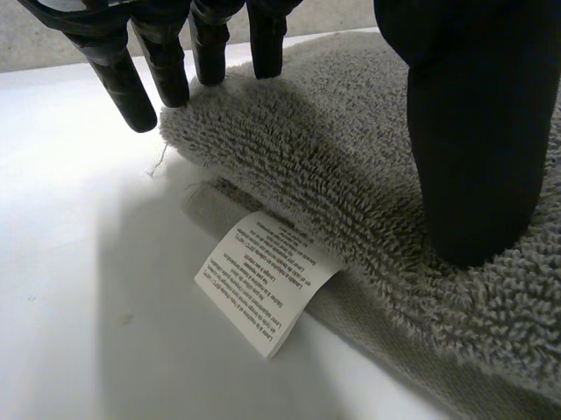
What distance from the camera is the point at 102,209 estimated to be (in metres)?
0.265

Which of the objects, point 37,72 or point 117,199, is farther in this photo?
point 37,72

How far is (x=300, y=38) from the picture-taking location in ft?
2.260

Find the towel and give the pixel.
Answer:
[351,167]

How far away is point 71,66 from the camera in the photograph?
0.537 meters

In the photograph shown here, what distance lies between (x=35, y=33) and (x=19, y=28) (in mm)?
19

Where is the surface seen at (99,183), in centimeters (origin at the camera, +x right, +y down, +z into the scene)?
(-15.4, -2.5, 29.0)

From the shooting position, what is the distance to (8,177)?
0.947 ft

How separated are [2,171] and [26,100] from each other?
0.171 m

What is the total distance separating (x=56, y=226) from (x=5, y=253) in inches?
1.34

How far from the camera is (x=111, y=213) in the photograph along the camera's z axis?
0.261m

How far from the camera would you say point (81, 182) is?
289 mm

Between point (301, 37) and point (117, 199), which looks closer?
point (117, 199)

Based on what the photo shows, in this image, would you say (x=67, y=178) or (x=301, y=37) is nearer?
(x=67, y=178)

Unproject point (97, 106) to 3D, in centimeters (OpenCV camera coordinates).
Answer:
(-21.7, -12.7, 40.4)

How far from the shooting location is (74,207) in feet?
0.869

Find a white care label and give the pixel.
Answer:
(265, 282)

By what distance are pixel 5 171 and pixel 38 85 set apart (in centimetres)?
23.6

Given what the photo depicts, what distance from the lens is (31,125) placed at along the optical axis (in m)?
0.360
